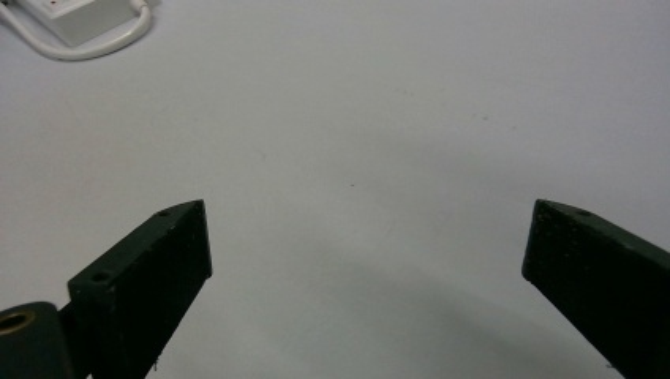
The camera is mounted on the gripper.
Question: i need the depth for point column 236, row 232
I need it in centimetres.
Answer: That's 15 cm.

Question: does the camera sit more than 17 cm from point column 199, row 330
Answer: nope

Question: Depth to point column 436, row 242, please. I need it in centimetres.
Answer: I'd say 14 cm.

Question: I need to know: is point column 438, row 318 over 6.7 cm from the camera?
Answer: yep

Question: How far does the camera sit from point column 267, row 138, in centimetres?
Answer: Roughly 19 cm.

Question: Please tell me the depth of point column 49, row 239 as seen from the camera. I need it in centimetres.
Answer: 16 cm or so.

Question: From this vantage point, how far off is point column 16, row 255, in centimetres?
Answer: Roughly 16 cm from the viewpoint.

